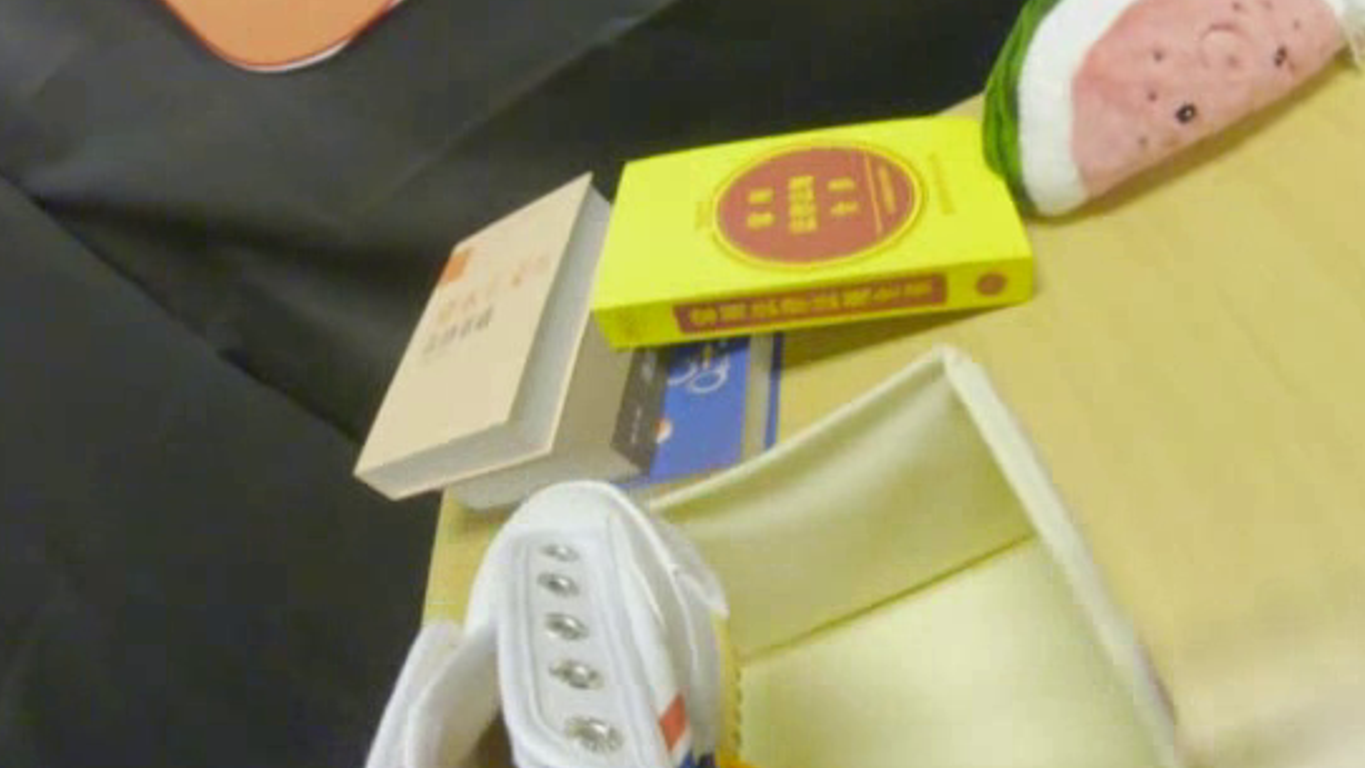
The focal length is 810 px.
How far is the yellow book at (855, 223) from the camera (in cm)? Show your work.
Physical size ≈ 26.4 cm
Edges: (603, 253), (1013, 205)
Size in pixels = √((1013 − 603)² + (253 − 205)²) = 413 px
Distance = focal length × physical size ÷ size in pixels = 810 × 26.4 ÷ 413 = 51.8 cm
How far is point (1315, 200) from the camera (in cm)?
38.2
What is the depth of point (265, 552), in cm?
80.6
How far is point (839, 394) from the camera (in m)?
0.513
